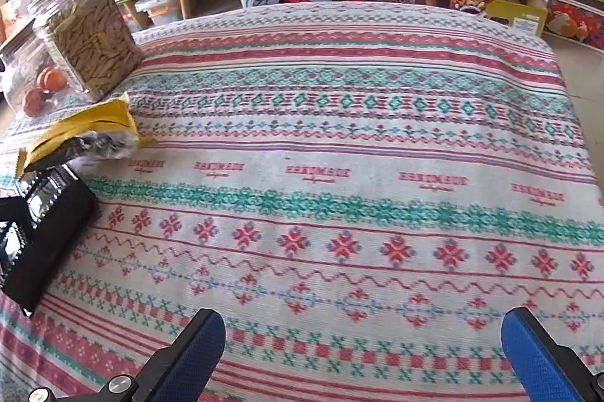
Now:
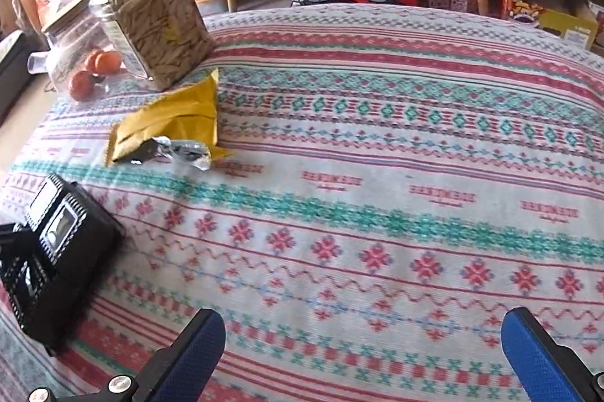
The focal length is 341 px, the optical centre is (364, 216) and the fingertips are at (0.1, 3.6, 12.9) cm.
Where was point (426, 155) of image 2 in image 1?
[306, 137]
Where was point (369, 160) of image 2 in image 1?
[253, 146]
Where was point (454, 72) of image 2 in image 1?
[351, 57]
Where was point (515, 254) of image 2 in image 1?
[388, 225]
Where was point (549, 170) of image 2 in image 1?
[437, 140]
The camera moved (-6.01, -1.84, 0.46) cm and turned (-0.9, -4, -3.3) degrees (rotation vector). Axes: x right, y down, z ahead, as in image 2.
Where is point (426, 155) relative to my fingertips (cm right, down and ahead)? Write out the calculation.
Same point in image 1: (306, 137)
Lens distortion: small
With the camera's turn undone = (306, 137) rotated by (0.9, 4, 3.3) degrees = (335, 130)
Disparity in x = 335 - 426 = -91 px
Pixels from centre = 335 - 364 = -29 px
Depth = (focal length * move right - pixels from centre * move ahead) / disparity = (341 * (-6.01) - (-29) * 0.46) / (-91) = (-2049.41 - (-13.34)) / (-91) = -2036.07 / (-91) = 22.4 cm
Right of the camera: about 4.2 cm
Down from the camera: about -4.1 cm
From the fingertips = (right, down, depth) - fingertips = (4.2, -4.1, 22.4) - (0.1, 3.6, 12.9) = (4.1, -7.7, 9.5) cm
Between the fingers? no
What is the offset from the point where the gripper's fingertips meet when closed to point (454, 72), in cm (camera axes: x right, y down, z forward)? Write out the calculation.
Same point in image 1: (351, 57)
Lens distortion: too large to triangulate
Estimated depth: about 26.0 cm
Right of the camera: about 7.6 cm
Down from the camera: about -12.1 cm
From the fingertips = (right, down, depth) - fingertips = (7.6, -12.1, 26.0) - (0.1, 3.6, 12.9) = (7.5, -15.7, 13.1) cm
Between the fingers? no
